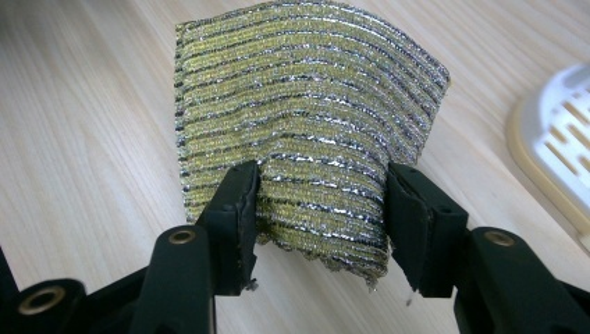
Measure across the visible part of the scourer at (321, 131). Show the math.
Real size ≈ 9.6 cm
Edge pixels: (175, 84), (413, 162)
Size in the image = √((413 - 175)² + (162 - 84)²) = 250 px
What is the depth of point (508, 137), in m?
0.18
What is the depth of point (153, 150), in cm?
18.3
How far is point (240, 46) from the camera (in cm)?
10.9
